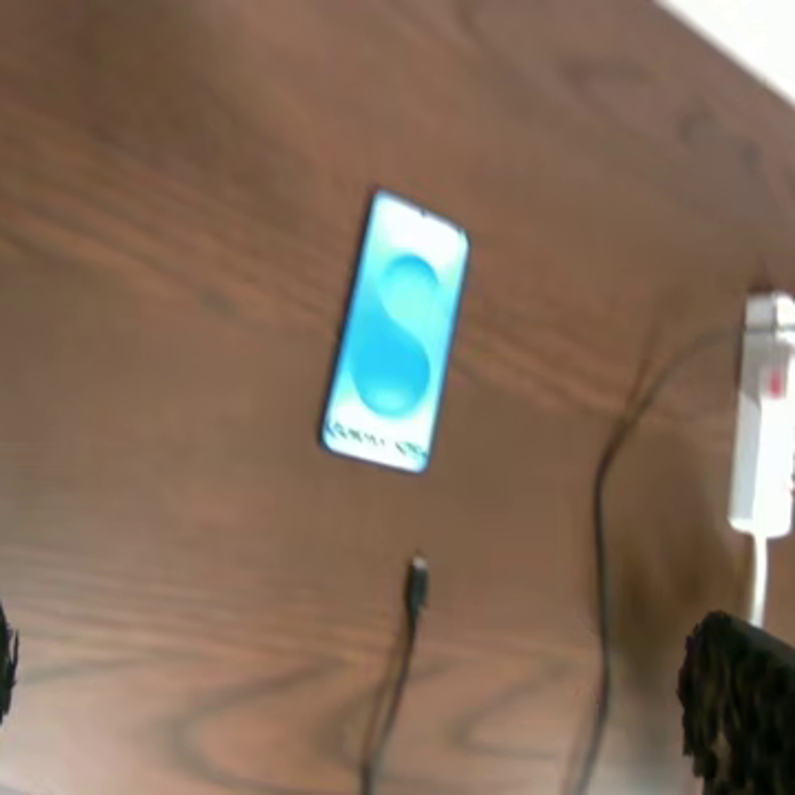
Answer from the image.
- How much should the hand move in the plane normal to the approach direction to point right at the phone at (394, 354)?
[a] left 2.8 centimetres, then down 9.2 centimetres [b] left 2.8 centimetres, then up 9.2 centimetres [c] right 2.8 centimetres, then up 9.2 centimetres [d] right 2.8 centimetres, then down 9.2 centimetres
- d
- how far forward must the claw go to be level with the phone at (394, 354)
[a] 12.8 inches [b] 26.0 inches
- a
